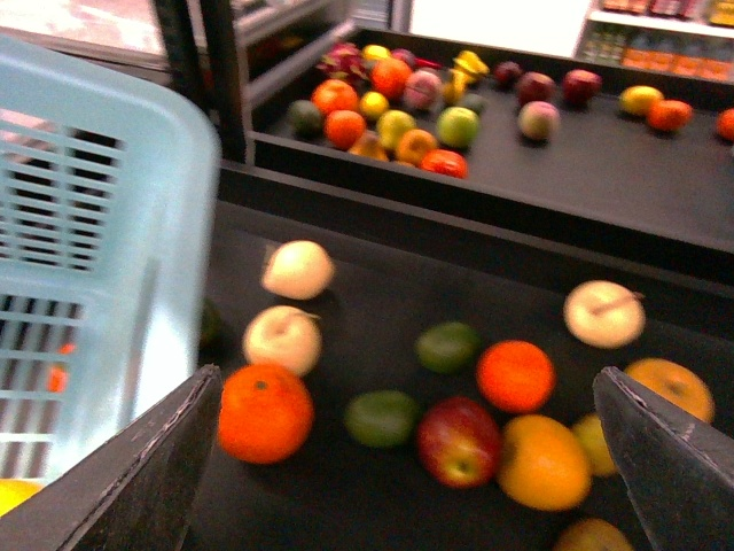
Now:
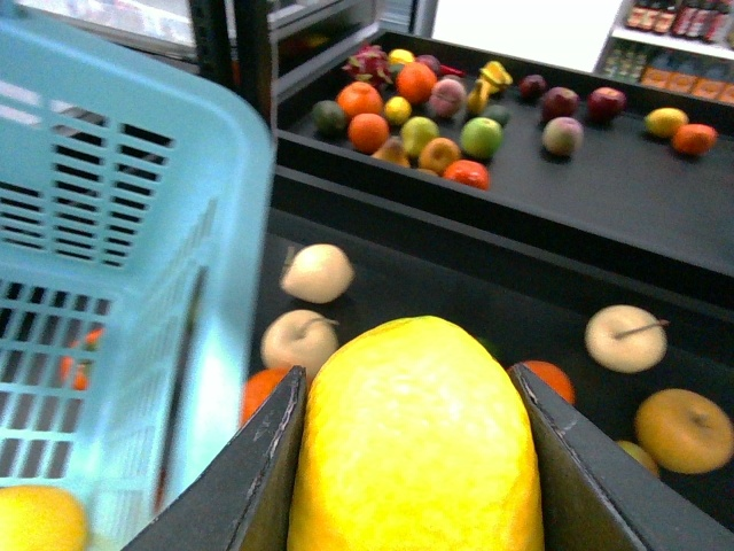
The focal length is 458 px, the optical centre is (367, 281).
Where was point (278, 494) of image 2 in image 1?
on the gripper
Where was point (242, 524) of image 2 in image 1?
on the gripper
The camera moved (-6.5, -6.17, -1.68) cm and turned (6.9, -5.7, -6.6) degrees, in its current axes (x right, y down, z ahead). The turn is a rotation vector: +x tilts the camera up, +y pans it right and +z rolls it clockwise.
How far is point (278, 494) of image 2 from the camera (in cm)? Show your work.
In image 1: it moves with the camera, so can't triangulate
Depth ~ 7.4 cm
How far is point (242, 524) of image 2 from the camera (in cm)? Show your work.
In image 1: it moves with the camera, so can't triangulate
Depth ~ 6.1 cm
